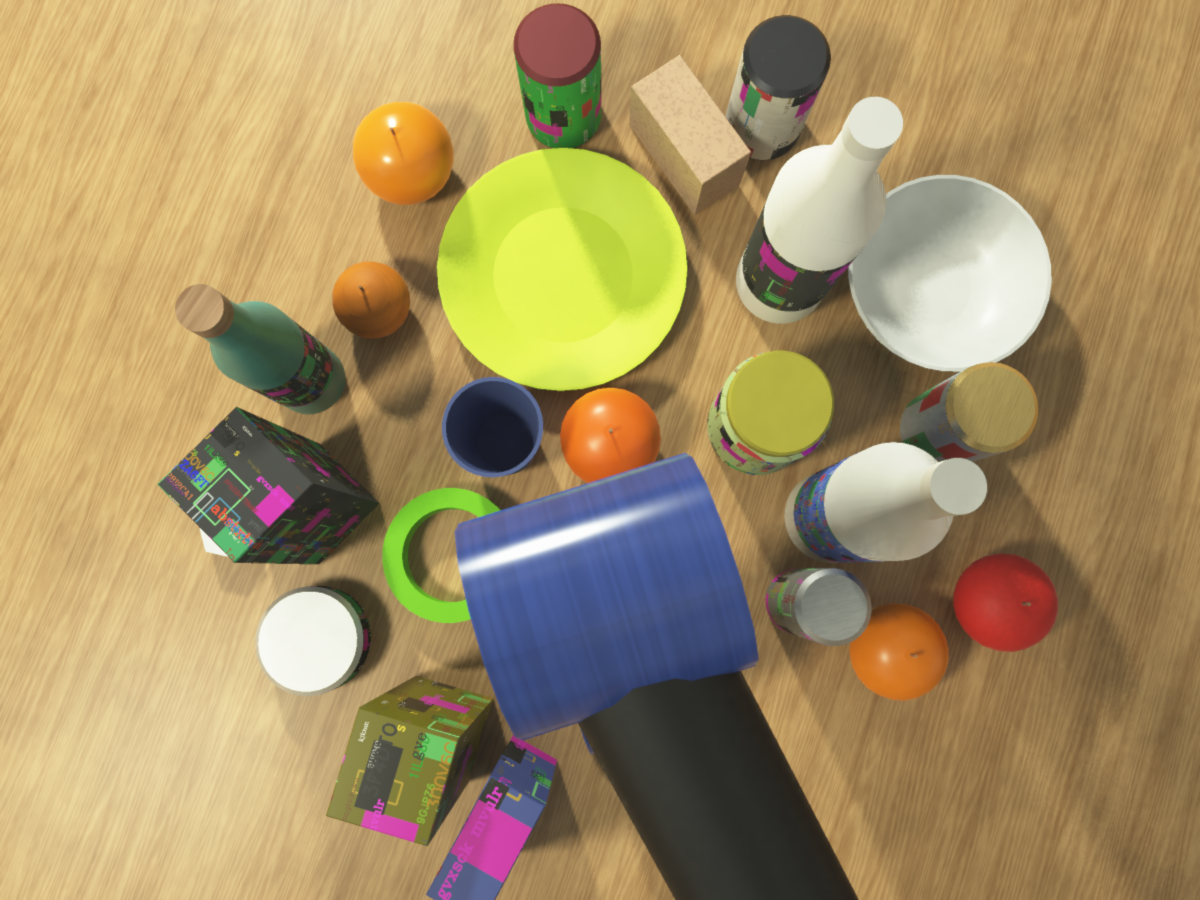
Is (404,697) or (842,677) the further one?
(842,677)

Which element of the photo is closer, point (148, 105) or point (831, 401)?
point (831, 401)

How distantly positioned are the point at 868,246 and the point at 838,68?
170 mm

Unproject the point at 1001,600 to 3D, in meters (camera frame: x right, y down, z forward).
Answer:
(0.301, 0.113, 0.749)

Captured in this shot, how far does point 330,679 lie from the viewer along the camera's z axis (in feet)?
2.55

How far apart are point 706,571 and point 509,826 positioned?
15.09 inches

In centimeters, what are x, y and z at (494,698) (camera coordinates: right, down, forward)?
(-8.6, 20.1, 80.9)

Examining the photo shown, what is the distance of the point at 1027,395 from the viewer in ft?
2.34

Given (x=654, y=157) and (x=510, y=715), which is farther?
(x=654, y=157)

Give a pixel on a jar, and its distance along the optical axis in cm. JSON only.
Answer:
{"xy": [770, 412], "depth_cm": 71.4}

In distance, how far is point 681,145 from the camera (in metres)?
0.79

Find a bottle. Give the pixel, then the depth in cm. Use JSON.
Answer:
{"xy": [263, 349], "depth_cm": 67.6}

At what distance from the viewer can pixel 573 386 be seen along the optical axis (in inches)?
32.07

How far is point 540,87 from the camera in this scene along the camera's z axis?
754mm

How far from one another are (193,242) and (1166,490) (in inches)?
33.28

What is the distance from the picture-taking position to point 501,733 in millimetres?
805

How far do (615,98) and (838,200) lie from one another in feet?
1.06

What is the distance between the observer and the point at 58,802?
801mm

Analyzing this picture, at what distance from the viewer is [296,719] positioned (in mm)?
808
